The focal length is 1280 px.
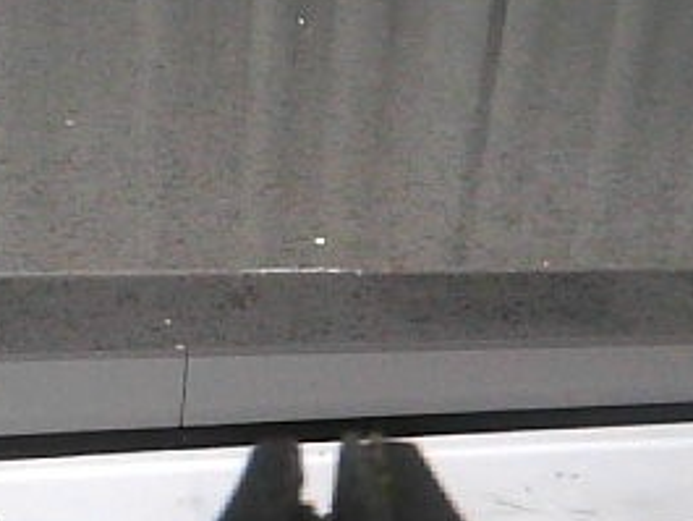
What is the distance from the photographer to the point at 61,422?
59.8 cm

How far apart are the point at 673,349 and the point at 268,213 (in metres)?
0.221

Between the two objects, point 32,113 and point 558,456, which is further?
point 32,113

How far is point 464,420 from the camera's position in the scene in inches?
25.84

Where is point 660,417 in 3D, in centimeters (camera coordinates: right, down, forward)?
(16.7, 8.4, 68.6)

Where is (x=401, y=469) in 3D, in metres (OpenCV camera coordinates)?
(0.005, 0.018, 0.114)

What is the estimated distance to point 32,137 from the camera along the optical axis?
70.9cm

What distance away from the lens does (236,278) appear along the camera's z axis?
0.580 metres

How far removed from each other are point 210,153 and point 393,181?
0.104 m

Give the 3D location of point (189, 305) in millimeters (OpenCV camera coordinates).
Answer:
(-71, 20, 582)

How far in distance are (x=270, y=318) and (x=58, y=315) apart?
96 millimetres

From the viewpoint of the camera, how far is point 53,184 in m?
0.650

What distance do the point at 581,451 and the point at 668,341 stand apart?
0.073 meters

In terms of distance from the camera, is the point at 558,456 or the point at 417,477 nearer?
the point at 417,477

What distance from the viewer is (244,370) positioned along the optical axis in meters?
0.609

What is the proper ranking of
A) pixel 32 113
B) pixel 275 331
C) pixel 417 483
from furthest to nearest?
pixel 32 113
pixel 275 331
pixel 417 483

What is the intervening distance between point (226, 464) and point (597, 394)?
200 mm

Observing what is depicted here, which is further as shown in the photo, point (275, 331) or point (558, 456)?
point (558, 456)

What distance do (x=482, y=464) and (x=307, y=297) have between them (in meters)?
0.124

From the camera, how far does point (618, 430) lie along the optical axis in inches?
26.41

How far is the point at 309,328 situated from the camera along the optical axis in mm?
603

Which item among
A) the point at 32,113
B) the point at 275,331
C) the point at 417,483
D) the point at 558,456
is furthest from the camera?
the point at 32,113

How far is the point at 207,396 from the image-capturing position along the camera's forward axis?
61.1 centimetres
